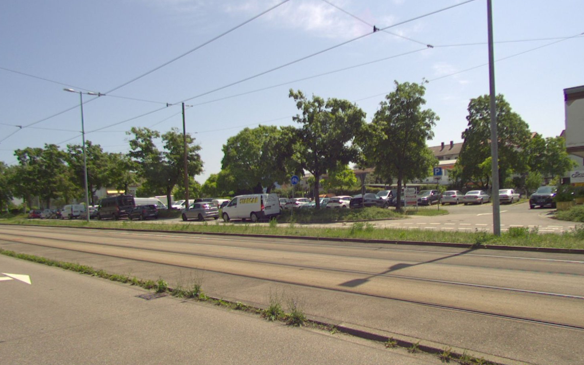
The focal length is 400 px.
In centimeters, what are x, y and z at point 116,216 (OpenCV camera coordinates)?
(-1854, 353, 4234)

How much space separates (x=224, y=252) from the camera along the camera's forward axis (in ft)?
41.0

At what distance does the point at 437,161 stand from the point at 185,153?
929 inches

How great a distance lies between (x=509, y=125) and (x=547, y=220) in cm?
3437

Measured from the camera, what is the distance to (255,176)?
231 feet

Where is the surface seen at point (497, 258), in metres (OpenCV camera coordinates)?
(4.55, 1.64, 8.60)

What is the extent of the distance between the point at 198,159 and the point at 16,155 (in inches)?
1750

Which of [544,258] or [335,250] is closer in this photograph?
[544,258]

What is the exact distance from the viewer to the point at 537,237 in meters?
10.2

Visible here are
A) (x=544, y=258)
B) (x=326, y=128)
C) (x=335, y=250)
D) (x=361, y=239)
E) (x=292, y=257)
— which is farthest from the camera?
(x=326, y=128)

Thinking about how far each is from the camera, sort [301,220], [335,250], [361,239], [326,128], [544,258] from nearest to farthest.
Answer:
[544,258] → [335,250] → [361,239] → [301,220] → [326,128]

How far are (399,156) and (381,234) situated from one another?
18.5 metres

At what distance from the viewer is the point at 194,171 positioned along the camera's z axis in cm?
4017

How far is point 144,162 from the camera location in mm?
43311

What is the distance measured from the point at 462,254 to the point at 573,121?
18859 millimetres

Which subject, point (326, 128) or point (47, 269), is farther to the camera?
point (326, 128)

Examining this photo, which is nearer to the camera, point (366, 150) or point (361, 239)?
point (361, 239)

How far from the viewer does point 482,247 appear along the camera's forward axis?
984 centimetres

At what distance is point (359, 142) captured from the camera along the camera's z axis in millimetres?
27490

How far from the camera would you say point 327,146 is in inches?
1017

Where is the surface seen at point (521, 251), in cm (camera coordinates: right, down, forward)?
(542, 158, 921)

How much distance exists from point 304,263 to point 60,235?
71.6ft

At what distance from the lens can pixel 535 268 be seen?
735 cm
